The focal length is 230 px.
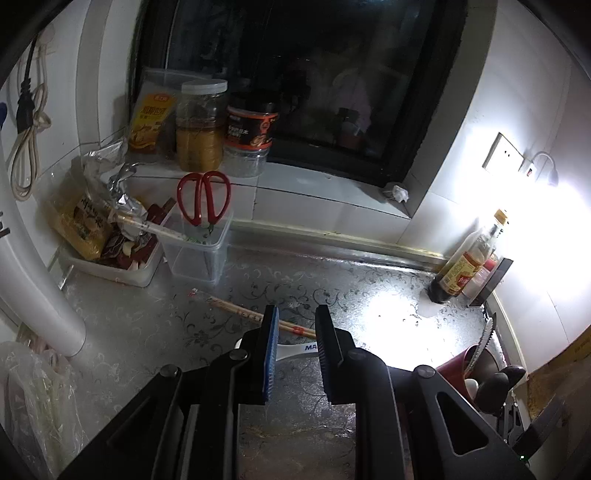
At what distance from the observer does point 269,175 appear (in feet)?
1.21

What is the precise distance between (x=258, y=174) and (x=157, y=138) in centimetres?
19.1

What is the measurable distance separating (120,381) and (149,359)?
56 mm

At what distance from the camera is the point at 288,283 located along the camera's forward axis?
375 mm

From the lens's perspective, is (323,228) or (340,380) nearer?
(340,380)

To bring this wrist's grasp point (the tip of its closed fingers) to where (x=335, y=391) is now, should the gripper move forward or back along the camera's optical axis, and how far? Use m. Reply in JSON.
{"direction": "back", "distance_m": 0.063}

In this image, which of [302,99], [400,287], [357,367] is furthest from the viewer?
[400,287]

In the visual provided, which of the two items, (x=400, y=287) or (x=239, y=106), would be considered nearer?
(x=239, y=106)

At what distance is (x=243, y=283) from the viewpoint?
353 mm

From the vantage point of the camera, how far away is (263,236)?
0.40 meters

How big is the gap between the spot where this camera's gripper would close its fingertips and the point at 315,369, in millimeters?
196

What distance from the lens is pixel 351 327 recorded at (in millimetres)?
341

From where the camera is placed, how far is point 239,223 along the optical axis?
38.0 cm

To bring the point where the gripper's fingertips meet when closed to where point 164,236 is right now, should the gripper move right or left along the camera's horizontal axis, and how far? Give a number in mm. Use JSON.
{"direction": "left", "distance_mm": 173}

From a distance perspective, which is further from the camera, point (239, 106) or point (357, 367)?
point (239, 106)

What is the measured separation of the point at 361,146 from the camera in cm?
42.3

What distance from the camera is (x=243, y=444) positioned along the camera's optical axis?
0.19 metres

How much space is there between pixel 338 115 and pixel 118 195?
0.40 metres

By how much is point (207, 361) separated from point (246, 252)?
20.6 centimetres

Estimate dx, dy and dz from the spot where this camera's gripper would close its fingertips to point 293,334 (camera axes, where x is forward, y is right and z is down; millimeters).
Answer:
(181, -2, 82)

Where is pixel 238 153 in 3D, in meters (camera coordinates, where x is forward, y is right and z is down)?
(0.311, -0.086, -0.152)

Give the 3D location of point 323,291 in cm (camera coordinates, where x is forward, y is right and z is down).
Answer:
(38.1, 4.9, 6.4)

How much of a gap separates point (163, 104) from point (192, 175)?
0.510 ft

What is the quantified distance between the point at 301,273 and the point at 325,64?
398 millimetres

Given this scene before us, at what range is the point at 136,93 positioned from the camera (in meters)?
0.27

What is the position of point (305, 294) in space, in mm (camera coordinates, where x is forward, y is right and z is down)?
(367, 18, 67)

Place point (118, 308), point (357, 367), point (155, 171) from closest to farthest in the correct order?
1. point (357, 367)
2. point (118, 308)
3. point (155, 171)
